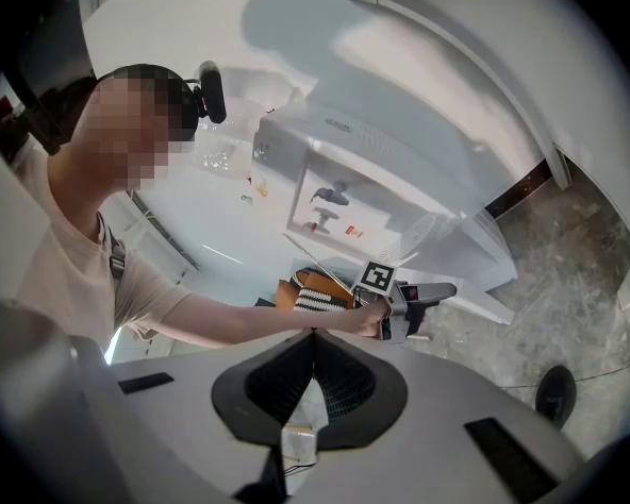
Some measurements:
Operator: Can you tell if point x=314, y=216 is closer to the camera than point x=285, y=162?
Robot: no
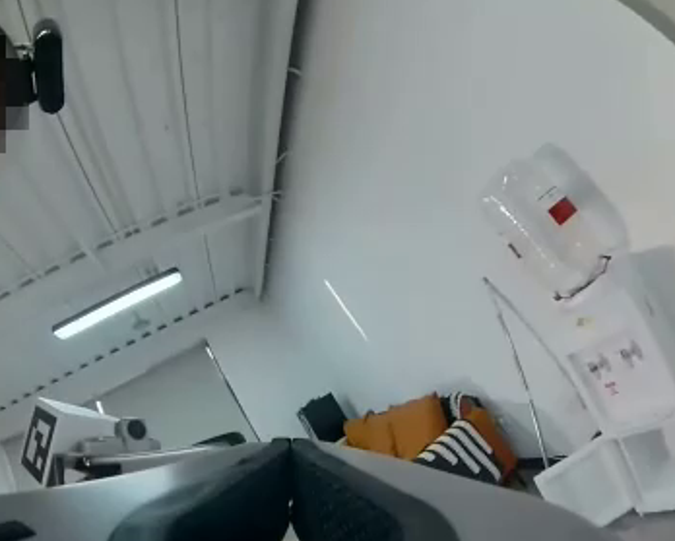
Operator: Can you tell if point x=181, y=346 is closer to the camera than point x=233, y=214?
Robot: no
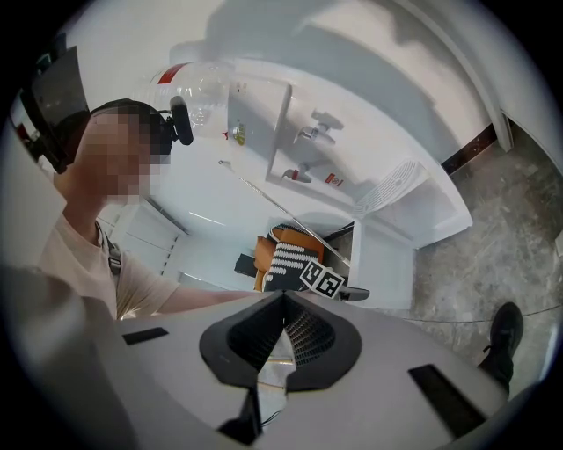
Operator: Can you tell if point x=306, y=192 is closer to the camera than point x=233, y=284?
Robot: yes
